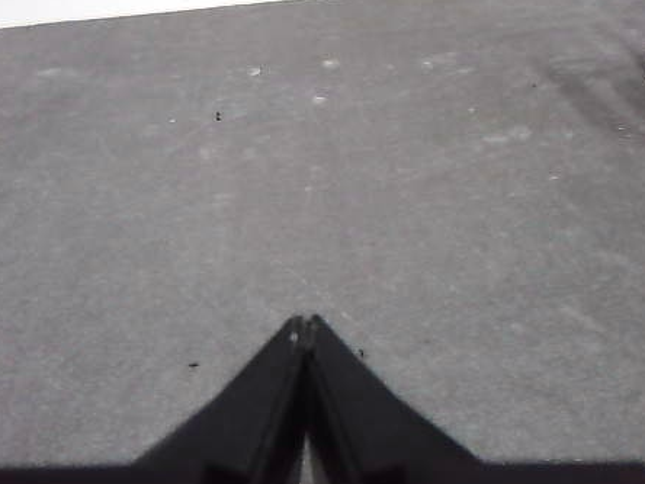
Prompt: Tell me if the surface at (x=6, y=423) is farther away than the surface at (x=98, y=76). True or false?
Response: False.

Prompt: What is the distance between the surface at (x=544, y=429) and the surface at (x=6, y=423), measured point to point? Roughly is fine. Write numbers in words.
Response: Twenty-one centimetres.

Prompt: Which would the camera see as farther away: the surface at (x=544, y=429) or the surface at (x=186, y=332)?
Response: The surface at (x=186, y=332).

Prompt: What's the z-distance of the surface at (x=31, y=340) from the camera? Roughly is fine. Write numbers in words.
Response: Thirty centimetres.

